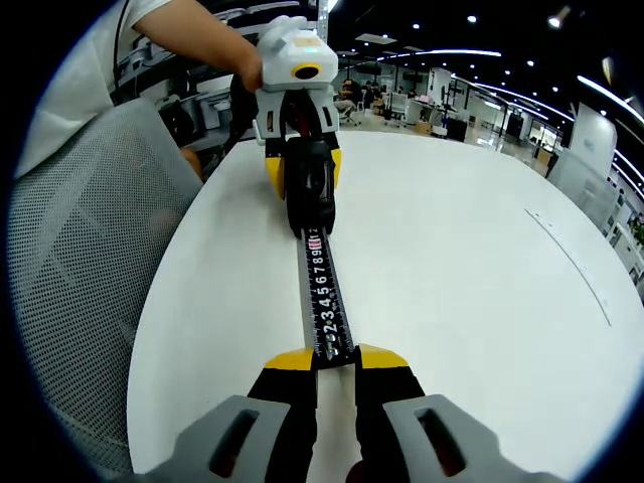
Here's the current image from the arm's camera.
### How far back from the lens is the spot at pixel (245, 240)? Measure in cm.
Seen from the camera, the spot at pixel (245, 240) lies at a depth of 20.4 centimetres.

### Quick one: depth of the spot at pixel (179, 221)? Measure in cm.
The z-distance from the camera to the spot at pixel (179, 221) is 25.3 centimetres.

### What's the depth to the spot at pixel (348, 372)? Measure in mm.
The z-distance from the camera to the spot at pixel (348, 372) is 112 millimetres.

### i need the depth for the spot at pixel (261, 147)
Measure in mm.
The distance from the camera to the spot at pixel (261, 147) is 445 millimetres.

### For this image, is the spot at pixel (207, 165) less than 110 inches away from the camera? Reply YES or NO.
YES.

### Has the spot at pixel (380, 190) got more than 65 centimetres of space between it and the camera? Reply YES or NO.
NO.

